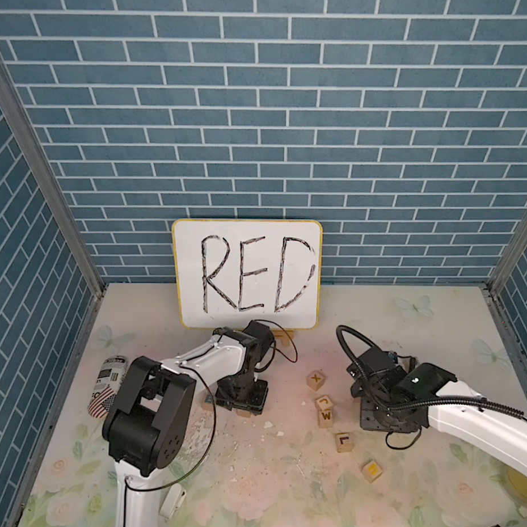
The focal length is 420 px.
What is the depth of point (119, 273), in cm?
123.3
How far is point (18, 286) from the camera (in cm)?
89.6
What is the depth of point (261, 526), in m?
0.82
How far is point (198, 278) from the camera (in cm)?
100.7
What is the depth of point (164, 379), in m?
0.58
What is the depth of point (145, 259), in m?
1.19
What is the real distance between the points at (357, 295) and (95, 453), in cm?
80.0
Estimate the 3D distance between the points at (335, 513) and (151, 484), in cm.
41.2
